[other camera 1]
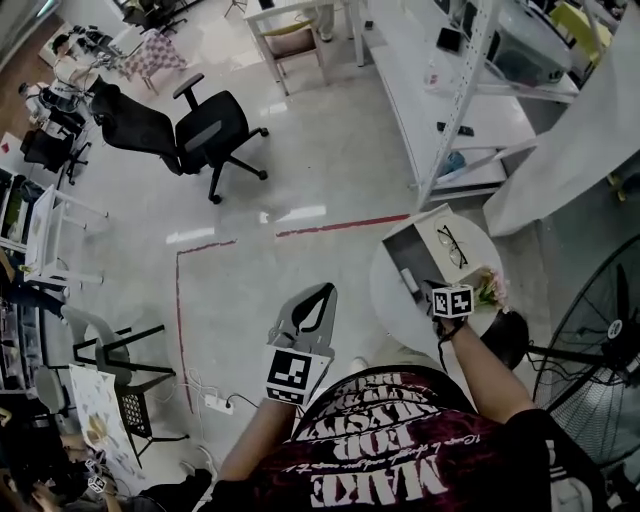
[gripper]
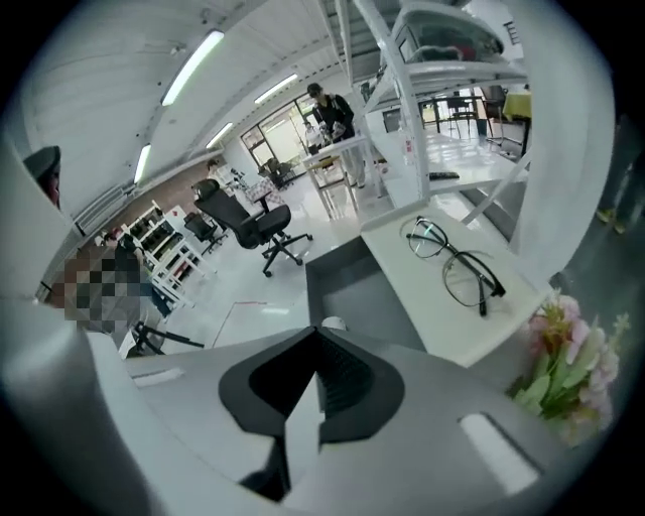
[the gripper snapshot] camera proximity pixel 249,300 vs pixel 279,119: pixel 249,300
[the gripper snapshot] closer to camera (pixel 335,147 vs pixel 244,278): pixel 335,147
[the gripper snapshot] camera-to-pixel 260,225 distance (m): 1.42
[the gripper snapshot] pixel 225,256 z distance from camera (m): 2.77
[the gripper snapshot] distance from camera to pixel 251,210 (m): 3.59
